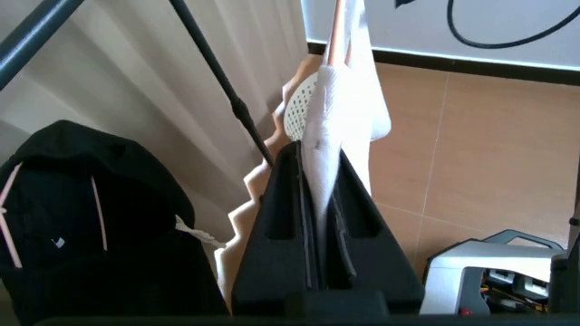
point <187, 58> observed depth - 80.2 centimetres.
farther object (point <140, 286> | point <184, 42>) - Point <184, 42>.
line length point <184, 42> to point <187, 58> - 4.2 centimetres.
camera range to point <524, 252> - 88.4 centimetres.
estimated 3D distance, point <68, 196> to point <140, 286> - 15.6 centimetres.
